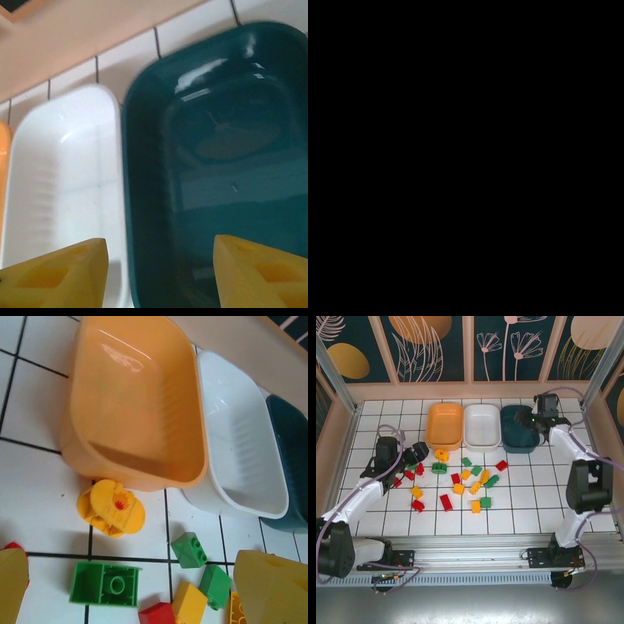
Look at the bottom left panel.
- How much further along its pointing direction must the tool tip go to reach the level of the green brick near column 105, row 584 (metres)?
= 0.077
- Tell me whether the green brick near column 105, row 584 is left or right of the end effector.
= left
